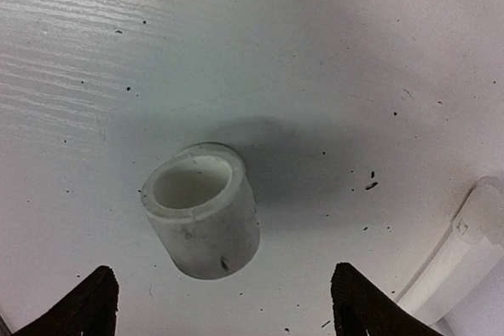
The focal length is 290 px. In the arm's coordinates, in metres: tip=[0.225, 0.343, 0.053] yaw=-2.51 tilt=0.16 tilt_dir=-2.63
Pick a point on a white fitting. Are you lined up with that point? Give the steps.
White fitting: at (205, 213)
Going straight down, the gripper lands at: (211, 188)
Gap right in the picture ≈ -0.008 m
Gap up in the picture ≈ 0.035 m (measured parallel to the ground, though from here the point appears below the landing spot)
Picture right, in the arm's axes = (cos(yaw), sin(yaw)) = (cos(-2.51), sin(-2.51)) = (-0.807, -0.590)
Picture up, in the arm's axes = (-sin(yaw), cos(yaw)) = (0.590, -0.807)
Move = gap right * picture right + gap up * picture up = -0.008 * (-0.807, -0.590) + 0.035 * (0.590, -0.807) = (0.027, -0.024) m
Target = tip + move = (0.225, 0.343) + (0.027, -0.024) = (0.252, 0.319) m
Distance to move = sqrt(0.027^2 + (-0.024)^2) = 0.036 m
Lined up (within 0.02 m)? 0.036 >= 0.02, so no
